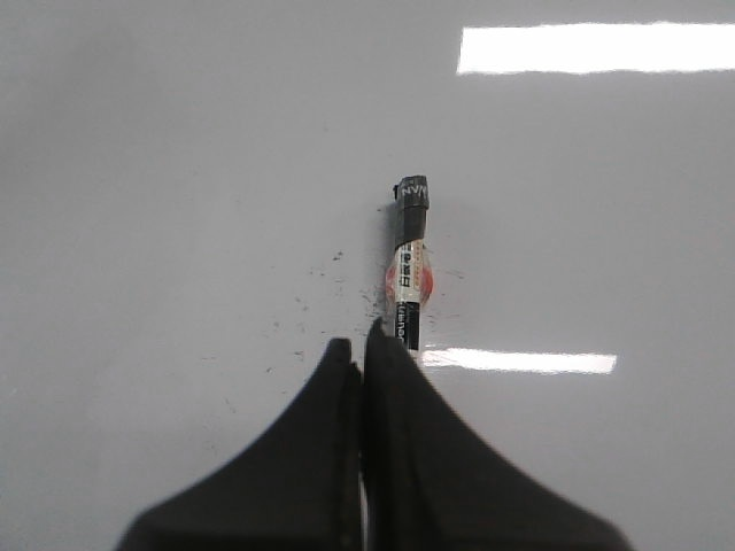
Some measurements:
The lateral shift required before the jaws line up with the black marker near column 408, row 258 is 2.7 cm right.
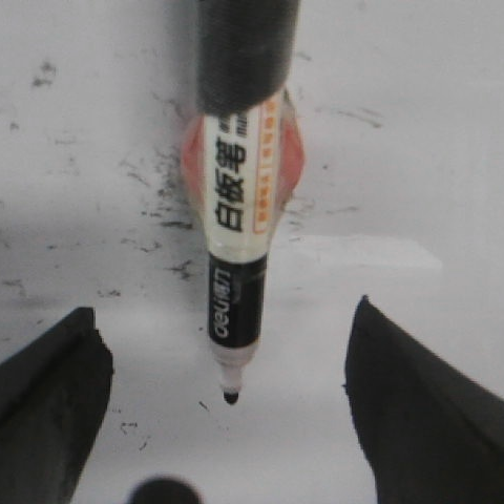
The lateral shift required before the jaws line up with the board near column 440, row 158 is 5.3 cm right.
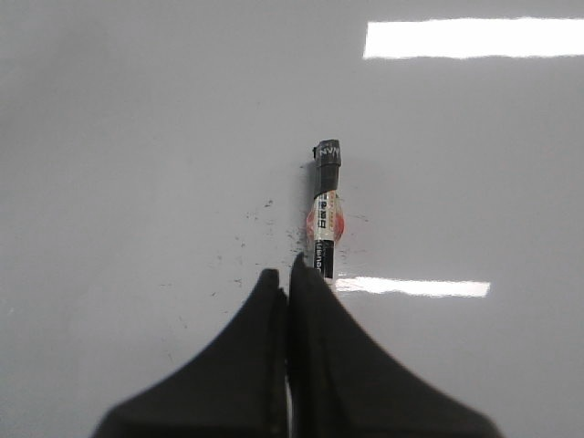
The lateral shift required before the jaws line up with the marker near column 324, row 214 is 2.7 cm right.
